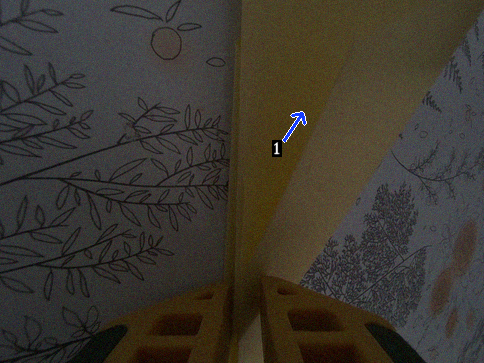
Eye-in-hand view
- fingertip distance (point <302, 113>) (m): 0.062
